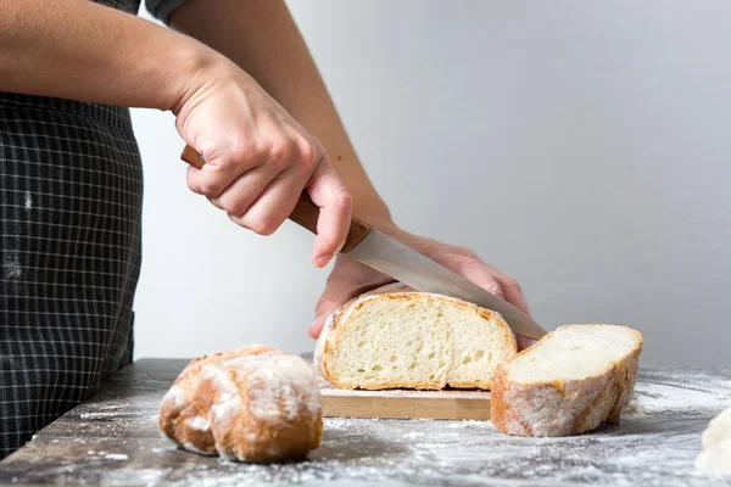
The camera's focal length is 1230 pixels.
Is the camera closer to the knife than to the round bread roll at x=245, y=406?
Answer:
No
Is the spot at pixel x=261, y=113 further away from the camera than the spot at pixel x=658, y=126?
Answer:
No
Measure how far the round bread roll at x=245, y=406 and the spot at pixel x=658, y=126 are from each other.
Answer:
Roughly 753 millimetres
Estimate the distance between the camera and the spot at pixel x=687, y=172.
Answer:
Roughly 1303 millimetres
